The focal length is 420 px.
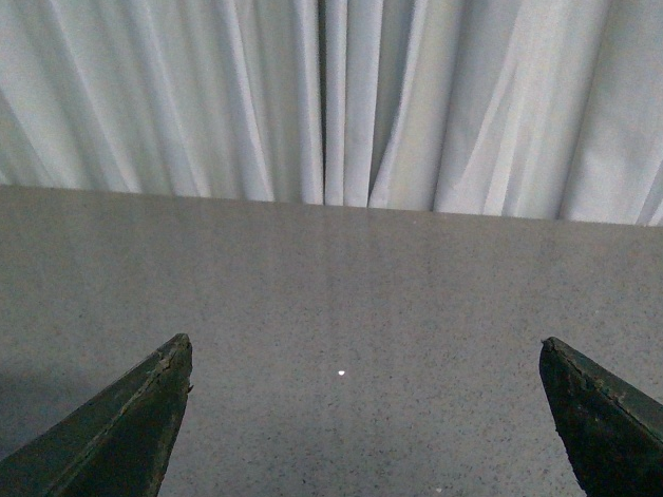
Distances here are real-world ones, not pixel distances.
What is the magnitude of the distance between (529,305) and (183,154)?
1.862ft

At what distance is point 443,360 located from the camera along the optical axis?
1.295ft

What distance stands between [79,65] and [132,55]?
0.272ft

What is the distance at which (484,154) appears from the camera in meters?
0.573

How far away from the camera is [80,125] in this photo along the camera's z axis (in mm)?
721

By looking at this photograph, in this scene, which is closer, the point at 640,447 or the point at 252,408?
the point at 640,447

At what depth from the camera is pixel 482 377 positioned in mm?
376

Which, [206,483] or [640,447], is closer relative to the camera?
[640,447]

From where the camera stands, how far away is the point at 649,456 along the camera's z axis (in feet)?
0.221

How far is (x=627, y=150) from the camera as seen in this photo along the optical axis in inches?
20.87

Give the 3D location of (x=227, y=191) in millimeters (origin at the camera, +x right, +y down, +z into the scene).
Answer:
(-183, -100, 743)

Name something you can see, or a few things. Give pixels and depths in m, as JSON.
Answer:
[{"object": "pale curtain", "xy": [332, 91], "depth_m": 0.578}]

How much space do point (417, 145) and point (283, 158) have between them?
21.6 centimetres

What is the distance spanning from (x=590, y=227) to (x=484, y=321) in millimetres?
290

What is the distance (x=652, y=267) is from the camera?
511 millimetres

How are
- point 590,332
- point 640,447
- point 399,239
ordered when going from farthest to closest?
point 399,239 → point 590,332 → point 640,447

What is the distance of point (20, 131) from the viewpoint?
2.420 feet

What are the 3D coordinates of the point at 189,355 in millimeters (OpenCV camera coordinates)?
(-33, 25, 97)
